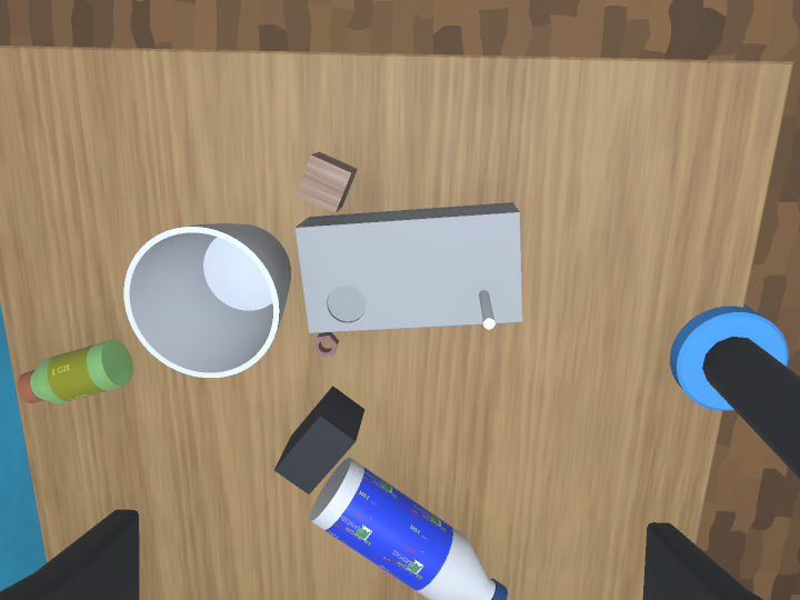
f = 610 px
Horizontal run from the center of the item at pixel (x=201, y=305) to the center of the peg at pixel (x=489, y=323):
8.2 inches
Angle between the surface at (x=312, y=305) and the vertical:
90 deg
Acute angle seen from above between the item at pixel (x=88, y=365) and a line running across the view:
18 deg
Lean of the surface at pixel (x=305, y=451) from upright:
90 deg
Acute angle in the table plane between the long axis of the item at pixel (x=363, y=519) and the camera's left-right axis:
36 deg
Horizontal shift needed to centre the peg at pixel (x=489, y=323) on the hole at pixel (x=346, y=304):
4.3 inches
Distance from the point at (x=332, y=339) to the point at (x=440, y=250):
5.4 inches
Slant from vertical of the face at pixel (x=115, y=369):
0 deg
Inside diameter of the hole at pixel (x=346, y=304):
1.2 inches
